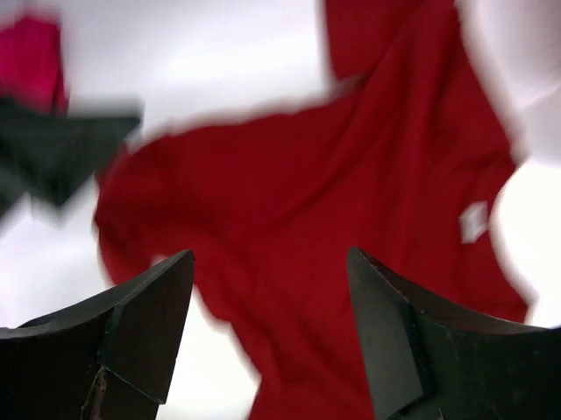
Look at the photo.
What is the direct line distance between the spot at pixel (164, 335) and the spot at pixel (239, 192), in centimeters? 29.4 cm
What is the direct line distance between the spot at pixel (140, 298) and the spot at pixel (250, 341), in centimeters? 32.2 cm
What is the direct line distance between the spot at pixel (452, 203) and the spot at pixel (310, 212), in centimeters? 14.0 cm
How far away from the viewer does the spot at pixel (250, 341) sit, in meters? 0.392 m
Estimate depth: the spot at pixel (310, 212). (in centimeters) 37.6 cm
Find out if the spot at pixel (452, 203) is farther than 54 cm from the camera No
